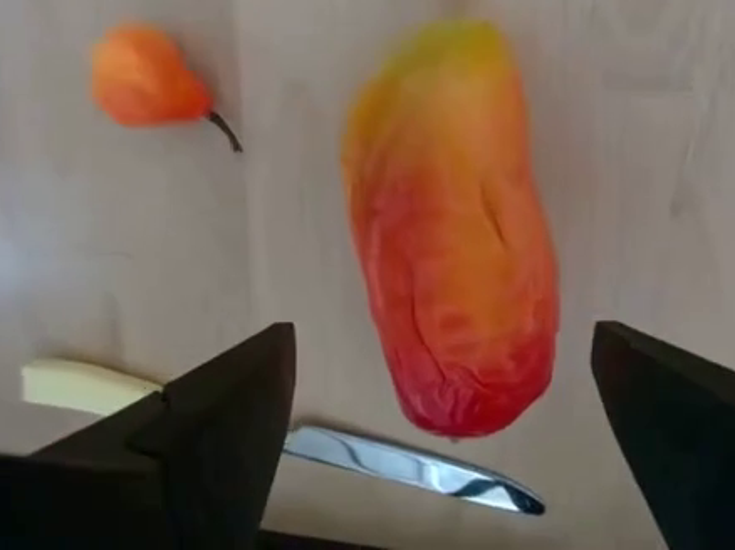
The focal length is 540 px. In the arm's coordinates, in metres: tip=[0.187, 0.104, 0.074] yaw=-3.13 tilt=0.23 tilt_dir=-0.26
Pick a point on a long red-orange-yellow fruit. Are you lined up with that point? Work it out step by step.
Long red-orange-yellow fruit: at (450, 222)
Where the gripper would land: (456, 293)
Gap right in the picture ≈ -0.003 m
Gap up in the picture ≈ 0.018 m
Picture right, in the arm's axes = (cos(yaw), sin(yaw)) = (cos(-3.13), sin(-3.13)) = (-1.000, -0.012)
Picture up, in the arm's axes = (-sin(yaw), cos(yaw)) = (0.012, -1.000)
Move = gap right * picture right + gap up * picture up = -0.003 * (-1.000, -0.012) + 0.018 * (0.012, -1.000) = (0.003, -0.018) m
Target = tip + move = (0.187, 0.104) + (0.003, -0.018) = (0.190, 0.086) m
Distance to move = sqrt(0.003^2 + (-0.018)^2) = 0.018 m
Lined up (within 0.02 m)? 0.018 < 0.02, so yes
